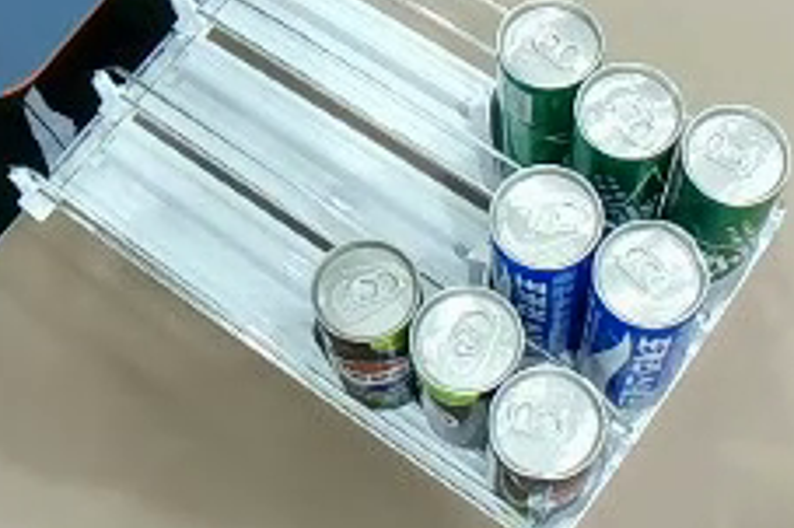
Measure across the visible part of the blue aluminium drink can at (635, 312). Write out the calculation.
Real size ≈ 4.5 cm
Edge pixels: (592, 299), (689, 329)
Size in the image = √((689 - 592)² + (329 - 299)²) = 102 px
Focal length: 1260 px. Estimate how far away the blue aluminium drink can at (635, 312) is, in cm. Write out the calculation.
Depth = focal length × real size / size in the image = 1260 × 4.5 / 102 = 55.6 cm
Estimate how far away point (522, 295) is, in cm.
58.2
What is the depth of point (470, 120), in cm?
73.2
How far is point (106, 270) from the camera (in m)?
0.74
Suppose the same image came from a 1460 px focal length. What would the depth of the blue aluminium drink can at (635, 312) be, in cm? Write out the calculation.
Depth = focal length × real size / size in the image = 1460 × 4.5 / 102 = 64.4 cm
